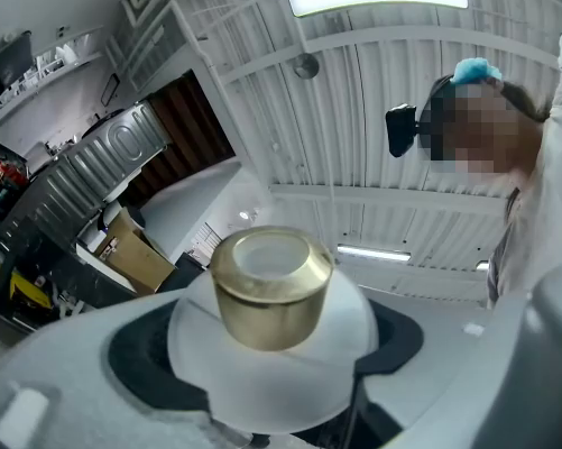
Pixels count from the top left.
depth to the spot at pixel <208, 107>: 177.5 centimetres.
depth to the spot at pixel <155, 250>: 123.8 centimetres.
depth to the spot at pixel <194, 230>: 176.7 centimetres.
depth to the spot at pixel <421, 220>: 216.1 centimetres.
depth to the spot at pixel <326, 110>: 150.3 centimetres.
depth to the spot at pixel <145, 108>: 102.9 centimetres.
